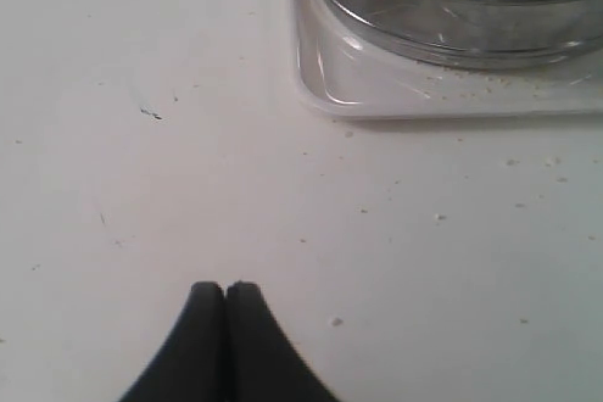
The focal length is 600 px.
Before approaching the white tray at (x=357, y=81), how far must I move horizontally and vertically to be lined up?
Right 7.4 centimeters, then up 0.2 centimeters
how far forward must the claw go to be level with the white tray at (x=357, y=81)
21.6 centimeters
